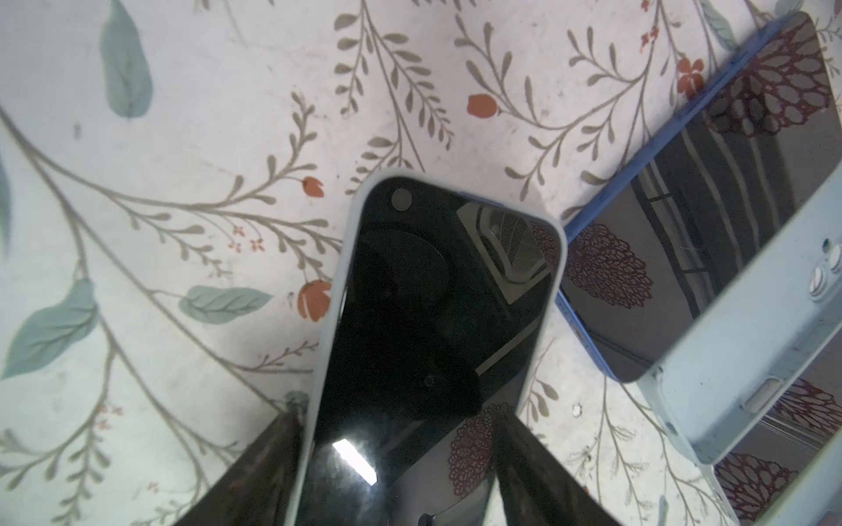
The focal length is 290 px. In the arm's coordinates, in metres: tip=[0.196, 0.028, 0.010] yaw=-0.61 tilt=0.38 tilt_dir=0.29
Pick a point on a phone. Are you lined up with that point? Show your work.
Phone: pixel (448, 275)
Where the gripper would land: (393, 431)
Error right in the picture ≈ 0.018 m
Error up in the picture ≈ 0.046 m
Picture right, in the arm's axes = (cos(yaw), sin(yaw)) = (cos(-0.61), sin(-0.61)) = (0.820, -0.573)
Picture up, in the arm's axes = (-sin(yaw), cos(yaw)) = (0.573, 0.820)
Move = error right × picture right + error up × picture up = 0.018 × (0.820, -0.573) + 0.046 × (0.573, 0.820) = (0.041, 0.027) m
Target = tip + move = (0.196, 0.028) + (0.041, 0.027) = (0.237, 0.055) m
Length of the move = √(0.041² + 0.027²) = 0.049 m
Lined up (within 0.02 m)? 0.049 ≥ 0.02, so no
